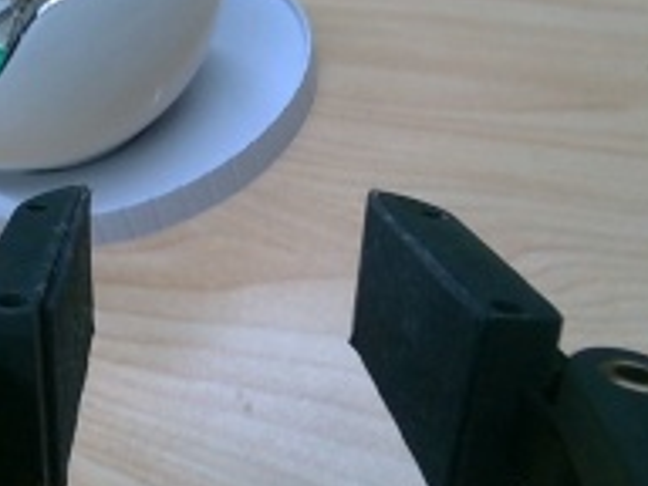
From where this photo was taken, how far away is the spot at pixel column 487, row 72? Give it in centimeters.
28.8 cm or so.

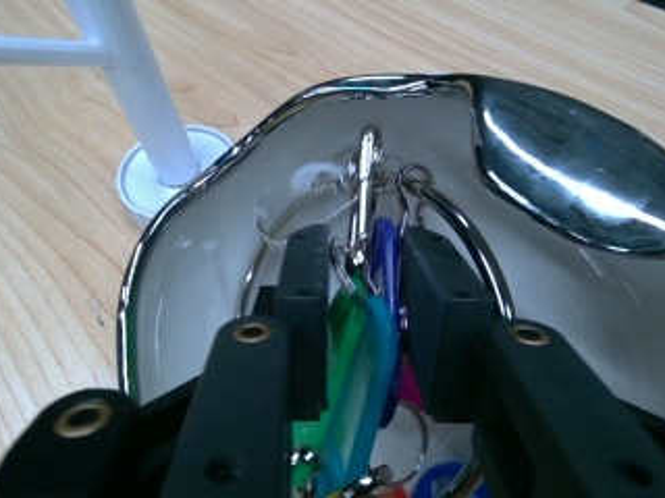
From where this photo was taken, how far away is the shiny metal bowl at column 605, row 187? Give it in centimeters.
6.7 cm or so.

